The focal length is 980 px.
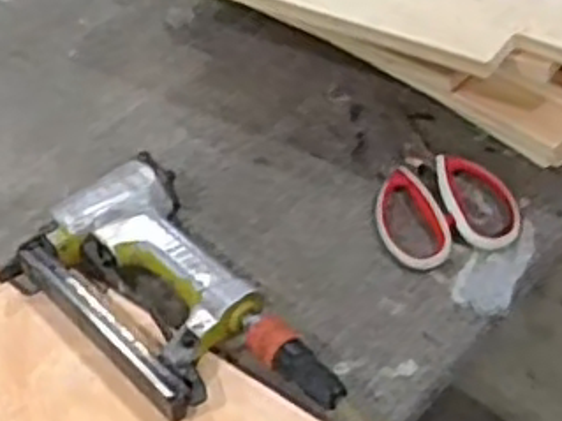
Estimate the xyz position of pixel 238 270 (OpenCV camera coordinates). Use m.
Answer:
(-0.030, 0.043, 0.719)

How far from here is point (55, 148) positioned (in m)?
0.828

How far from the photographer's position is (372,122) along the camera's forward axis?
0.795 m

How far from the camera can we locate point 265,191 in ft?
2.532

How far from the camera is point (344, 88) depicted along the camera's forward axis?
83.2cm

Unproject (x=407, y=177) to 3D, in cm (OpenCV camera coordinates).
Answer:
(9.7, -2.6, 74.7)

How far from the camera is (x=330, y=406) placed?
24.09 inches

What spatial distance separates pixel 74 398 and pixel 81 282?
8.3 centimetres

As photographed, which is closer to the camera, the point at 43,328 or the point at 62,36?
the point at 43,328

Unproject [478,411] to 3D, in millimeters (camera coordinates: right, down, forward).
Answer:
(244, 247, 1226)

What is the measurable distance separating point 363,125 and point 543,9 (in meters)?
0.176

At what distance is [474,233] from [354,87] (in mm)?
186

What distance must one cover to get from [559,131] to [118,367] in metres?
0.355

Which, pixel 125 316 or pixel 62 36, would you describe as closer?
pixel 125 316

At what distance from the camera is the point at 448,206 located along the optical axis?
2.387 feet

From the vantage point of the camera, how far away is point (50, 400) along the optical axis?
650mm

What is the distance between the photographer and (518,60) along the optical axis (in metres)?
0.687

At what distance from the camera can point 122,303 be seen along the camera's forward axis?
69.9cm

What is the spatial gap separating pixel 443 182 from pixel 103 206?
25.3cm

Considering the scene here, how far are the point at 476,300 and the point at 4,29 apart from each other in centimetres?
54.2
